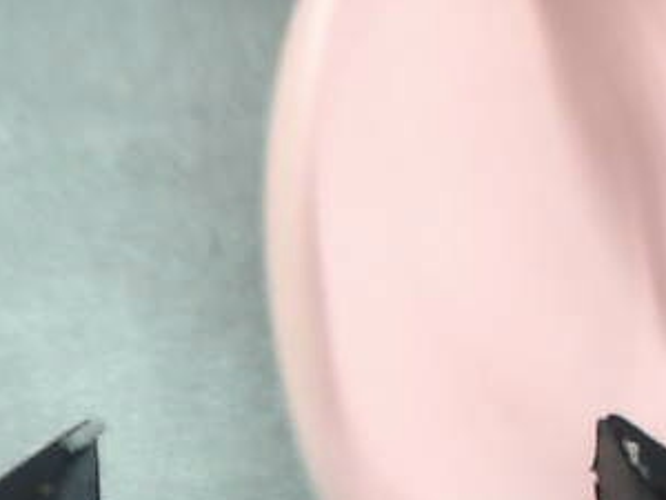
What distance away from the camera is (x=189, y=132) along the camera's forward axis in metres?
0.330

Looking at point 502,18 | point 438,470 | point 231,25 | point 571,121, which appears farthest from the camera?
point 231,25

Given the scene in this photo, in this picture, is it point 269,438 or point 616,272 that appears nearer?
point 616,272

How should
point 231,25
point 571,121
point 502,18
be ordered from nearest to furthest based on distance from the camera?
point 502,18 → point 571,121 → point 231,25

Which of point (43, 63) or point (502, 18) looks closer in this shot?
point (502, 18)

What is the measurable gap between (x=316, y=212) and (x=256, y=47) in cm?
18.0

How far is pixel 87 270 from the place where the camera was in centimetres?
33.9

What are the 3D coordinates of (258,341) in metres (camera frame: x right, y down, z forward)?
(-0.024, 0.030, 0.330)

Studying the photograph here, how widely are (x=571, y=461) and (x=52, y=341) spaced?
182 mm

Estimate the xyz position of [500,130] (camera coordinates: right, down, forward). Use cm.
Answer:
(4.1, -2.9, 24.5)

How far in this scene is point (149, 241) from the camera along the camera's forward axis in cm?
33.5

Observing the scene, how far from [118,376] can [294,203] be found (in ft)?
0.658

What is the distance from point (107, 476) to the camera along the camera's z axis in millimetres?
341

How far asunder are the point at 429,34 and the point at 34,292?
184mm

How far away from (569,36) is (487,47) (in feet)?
0.101

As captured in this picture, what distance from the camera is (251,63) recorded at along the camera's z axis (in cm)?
32.5

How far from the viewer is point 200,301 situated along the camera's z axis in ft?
1.091

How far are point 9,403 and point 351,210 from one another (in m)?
0.197

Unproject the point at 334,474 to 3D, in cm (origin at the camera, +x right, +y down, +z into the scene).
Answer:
(0.0, 3.6, 16.5)

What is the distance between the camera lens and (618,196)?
27.3 cm

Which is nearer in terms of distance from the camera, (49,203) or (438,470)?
(438,470)

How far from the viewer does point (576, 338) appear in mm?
260

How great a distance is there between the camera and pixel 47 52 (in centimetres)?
33.8
